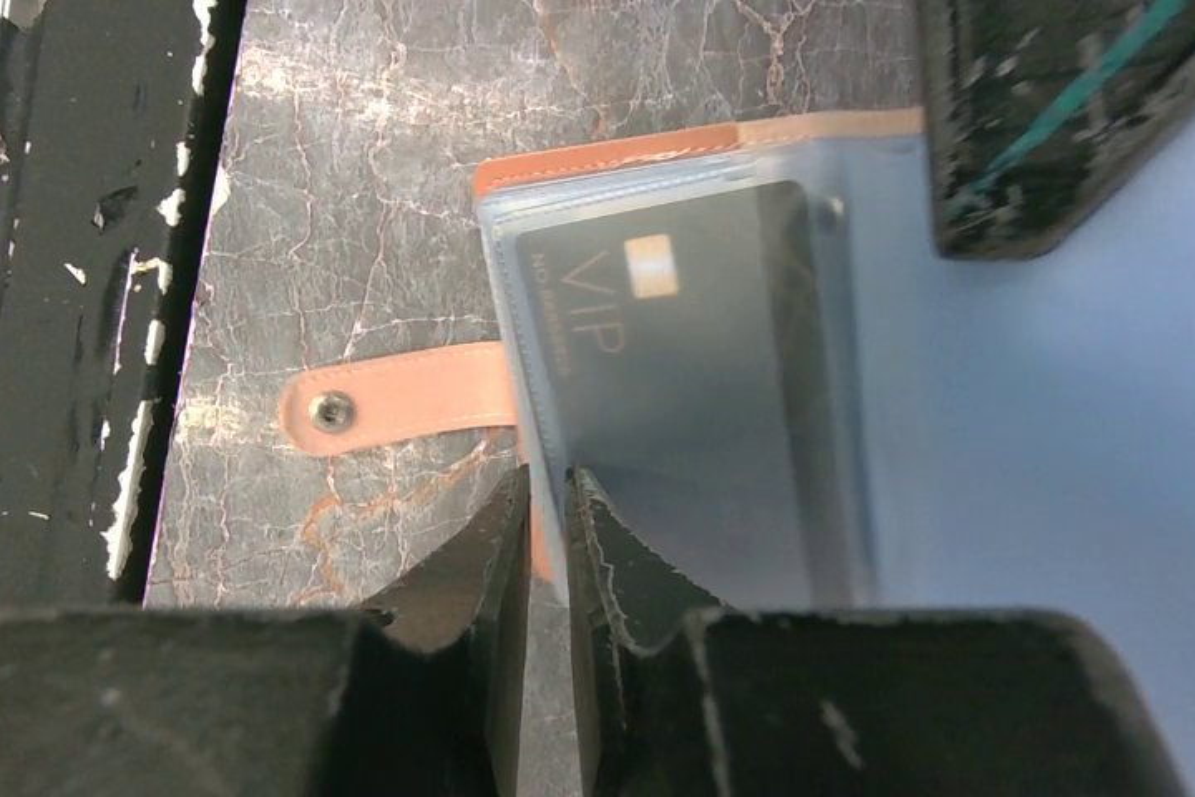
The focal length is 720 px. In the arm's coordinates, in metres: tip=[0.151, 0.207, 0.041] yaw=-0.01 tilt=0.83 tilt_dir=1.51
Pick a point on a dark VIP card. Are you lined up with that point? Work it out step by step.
Dark VIP card: pixel (673, 286)
Going straight down, the gripper lands at: (543, 472)
Error right in the picture ≈ 0.028 m
Error up in the picture ≈ 0.040 m
Picture right, in the arm's axes = (cos(yaw), sin(yaw)) = (cos(-0.01), sin(-0.01)) = (1.000, -0.010)
Picture up, in the arm's axes = (-sin(yaw), cos(yaw)) = (0.010, 1.000)
Move = error right * picture right + error up * picture up = 0.028 * (1.000, -0.010) + 0.040 * (0.010, 1.000) = (0.028, 0.040) m
Goal = tip + move = (0.151, 0.207) + (0.028, 0.040) = (0.179, 0.247) m
Length of the move = sqrt(0.028^2 + 0.040^2) = 0.049 m
Lined up (within 0.02 m)? 0.049 >= 0.02, so no
